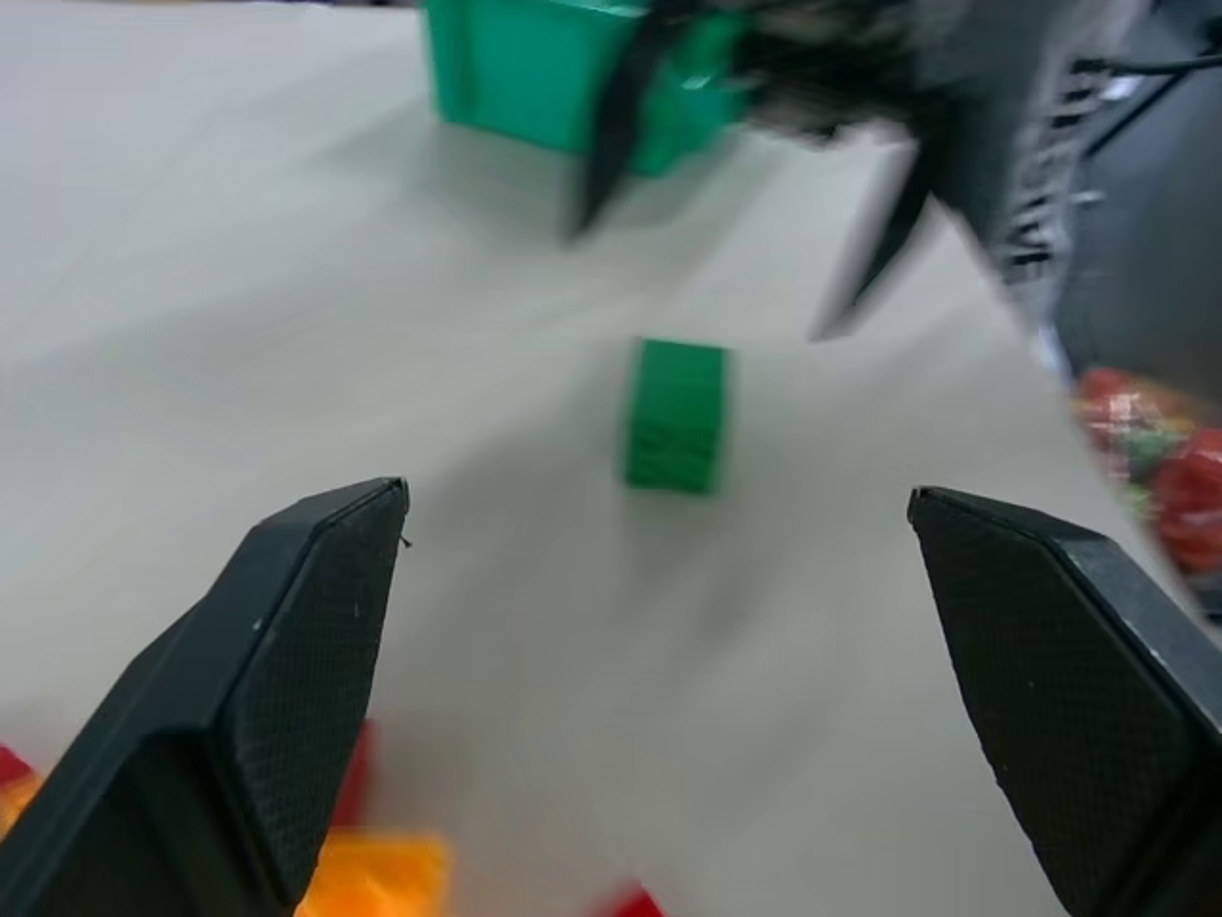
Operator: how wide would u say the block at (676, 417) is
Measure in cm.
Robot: 3.4
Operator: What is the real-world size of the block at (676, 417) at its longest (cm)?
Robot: 5.5
